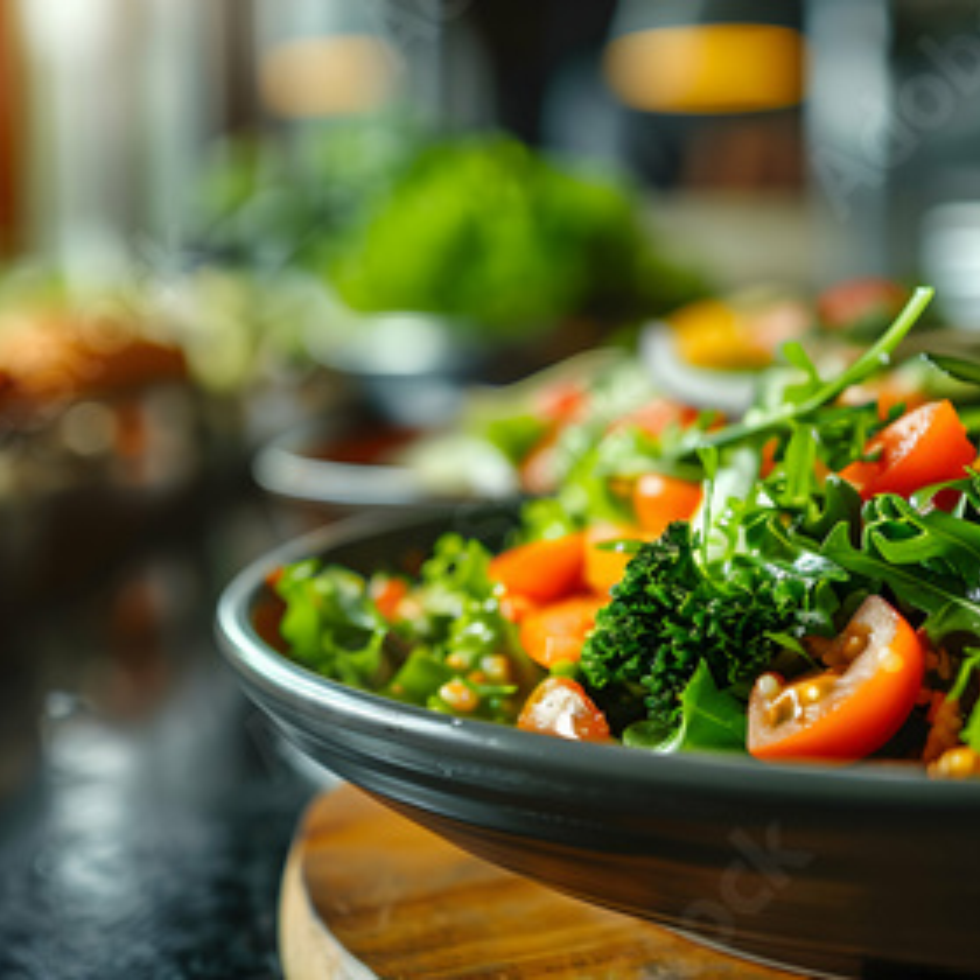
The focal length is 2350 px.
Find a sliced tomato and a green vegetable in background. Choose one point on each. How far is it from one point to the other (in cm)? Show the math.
Sliced tomato: at (841, 694), depth ≈ 49.1 cm
Green vegetable in background: at (502, 243), depth ≈ 115.8 cm
Offset in the image plane ≈ 17.8 cm
Depth offset = 115.8 − 49.1 = 66.7 cm
Total distance = √(offset in the image plane² + depth offset²) = √(17.8² + 66.7²) = 69.0 cm
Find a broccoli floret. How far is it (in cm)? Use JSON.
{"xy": [698, 624], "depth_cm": 50.9}
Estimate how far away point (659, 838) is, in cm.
47.2
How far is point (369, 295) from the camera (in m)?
1.187
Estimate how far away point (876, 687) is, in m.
0.489
